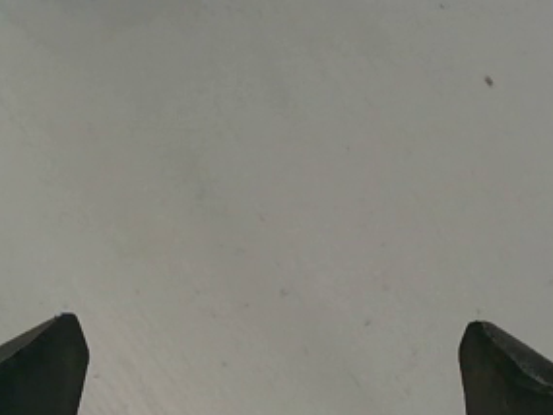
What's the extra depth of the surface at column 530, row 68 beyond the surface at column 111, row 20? 0.087 m, approximately.
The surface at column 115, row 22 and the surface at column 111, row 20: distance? Just about 0.002 m.
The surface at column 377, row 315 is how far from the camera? Close to 0.397 m.
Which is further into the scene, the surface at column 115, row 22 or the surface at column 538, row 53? It's the surface at column 538, row 53.
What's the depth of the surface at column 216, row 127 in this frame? Looks like 0.402 m.
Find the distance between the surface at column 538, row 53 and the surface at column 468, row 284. approx 0.173 m
